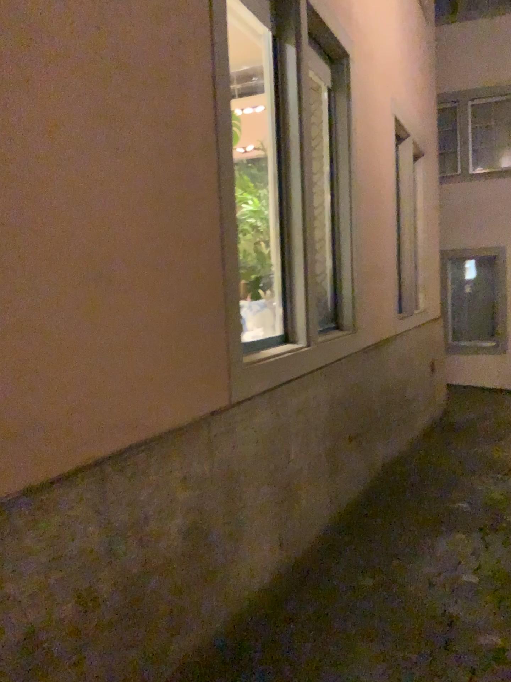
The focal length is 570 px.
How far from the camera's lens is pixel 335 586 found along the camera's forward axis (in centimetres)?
285

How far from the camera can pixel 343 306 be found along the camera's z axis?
165 inches

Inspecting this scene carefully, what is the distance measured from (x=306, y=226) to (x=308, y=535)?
179 centimetres

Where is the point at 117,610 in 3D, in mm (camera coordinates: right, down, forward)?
(-408, 821, 1690)

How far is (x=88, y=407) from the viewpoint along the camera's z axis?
1.64 meters

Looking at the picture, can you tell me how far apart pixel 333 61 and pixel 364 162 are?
37.0 inches

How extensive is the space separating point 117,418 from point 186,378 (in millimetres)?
429

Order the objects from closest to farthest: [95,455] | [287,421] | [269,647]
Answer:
[95,455]
[269,647]
[287,421]

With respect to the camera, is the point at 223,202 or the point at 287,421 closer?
the point at 223,202

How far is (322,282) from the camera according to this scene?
3783 millimetres

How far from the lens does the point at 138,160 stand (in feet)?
6.15

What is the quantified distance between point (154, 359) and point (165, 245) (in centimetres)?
41

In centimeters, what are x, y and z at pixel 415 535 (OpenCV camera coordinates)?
(101, 127, 358)

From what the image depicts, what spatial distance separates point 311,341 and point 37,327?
2.24 metres

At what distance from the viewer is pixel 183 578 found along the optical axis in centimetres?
203

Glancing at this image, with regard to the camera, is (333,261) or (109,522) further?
(333,261)

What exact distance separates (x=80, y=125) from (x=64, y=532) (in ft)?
3.69

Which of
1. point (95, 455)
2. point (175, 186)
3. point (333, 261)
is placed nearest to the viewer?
point (95, 455)

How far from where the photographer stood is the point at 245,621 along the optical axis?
2.45m

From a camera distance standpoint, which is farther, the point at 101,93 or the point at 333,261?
the point at 333,261

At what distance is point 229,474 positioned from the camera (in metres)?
2.38

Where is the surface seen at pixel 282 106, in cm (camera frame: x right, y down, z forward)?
(16, -132, 330)

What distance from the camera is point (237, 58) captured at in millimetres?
3430
